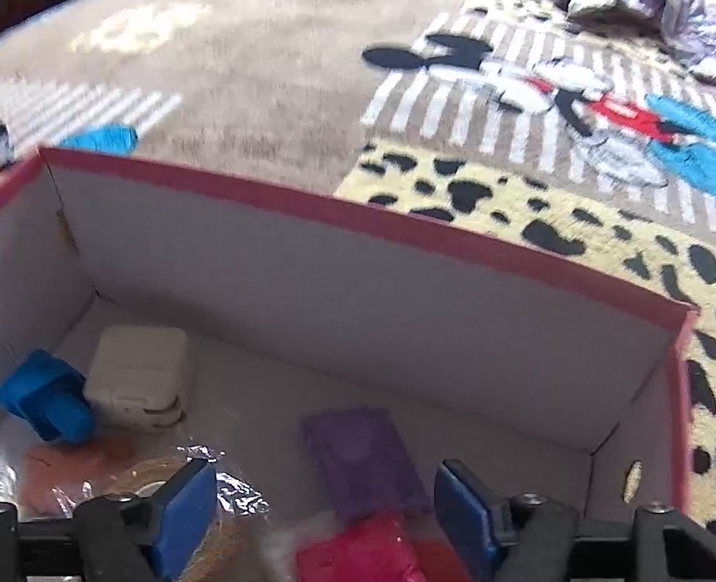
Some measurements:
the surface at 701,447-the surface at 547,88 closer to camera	the surface at 701,447
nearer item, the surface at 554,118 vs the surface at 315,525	the surface at 315,525
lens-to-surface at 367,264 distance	21cm
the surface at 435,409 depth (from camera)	26cm
